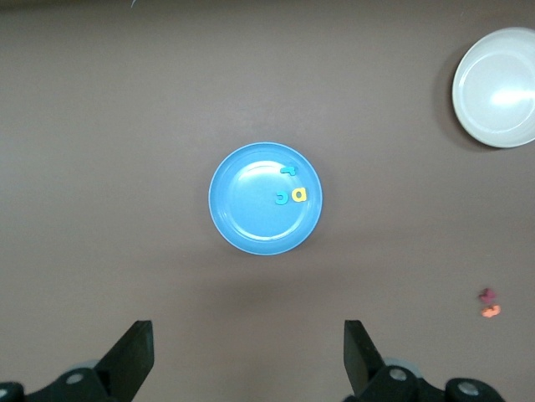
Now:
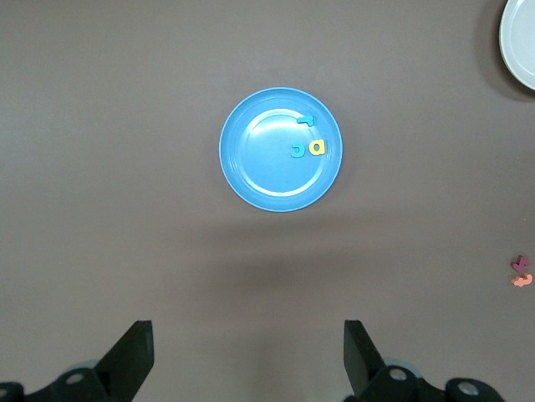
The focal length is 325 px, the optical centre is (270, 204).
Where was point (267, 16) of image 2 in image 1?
[251, 79]
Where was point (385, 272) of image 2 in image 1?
[367, 308]
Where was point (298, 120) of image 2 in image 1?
[281, 170]
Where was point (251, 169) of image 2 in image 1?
[238, 216]
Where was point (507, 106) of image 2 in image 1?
[465, 155]
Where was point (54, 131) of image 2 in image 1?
[50, 183]
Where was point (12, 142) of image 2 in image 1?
[8, 194]
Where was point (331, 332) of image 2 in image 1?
[318, 368]
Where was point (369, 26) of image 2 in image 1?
[341, 88]
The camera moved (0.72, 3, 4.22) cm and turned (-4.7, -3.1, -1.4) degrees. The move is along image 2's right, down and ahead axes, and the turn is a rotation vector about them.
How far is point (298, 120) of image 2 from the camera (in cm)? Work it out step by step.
In image 1: (281, 170)
Lens distortion: small
Corrected for the turn = (281, 170) rotated by (4.7, 3.1, 1.4) degrees = (300, 143)
Shift in y = 143 - 120 = 23 px
Pixels from centre = 143 - 204 = -61 px
Depth = (focal length × move down - pixels from centre × move ahead) / shift = (325 × 3 - (-61) × 4.22) / 23 = (975 - (-257.42)) / 23 = 1232.42 / 23 = 53.6 cm
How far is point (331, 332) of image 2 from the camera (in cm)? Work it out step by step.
In image 1: (318, 368)
Lens distortion: small
Corrected for the turn = (318, 368) rotated by (4.7, 3.1, 1.4) degrees = (330, 338)
Shift in y = 338 - 332 = 6 px, too small to triangulate
Depth ≈ 59.6 cm
